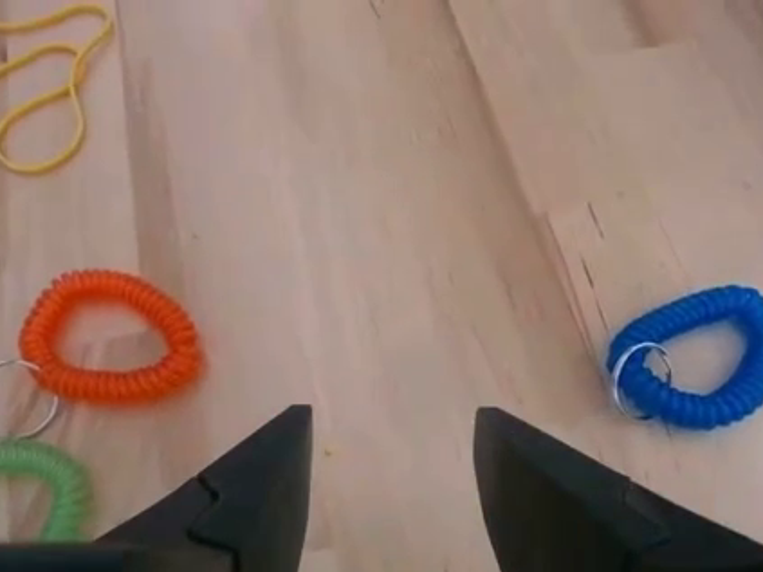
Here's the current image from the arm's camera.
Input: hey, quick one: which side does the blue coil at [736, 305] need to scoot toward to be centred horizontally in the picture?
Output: left
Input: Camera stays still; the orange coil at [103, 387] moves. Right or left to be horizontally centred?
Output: right
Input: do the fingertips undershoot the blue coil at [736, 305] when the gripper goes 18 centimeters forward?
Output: Nope.
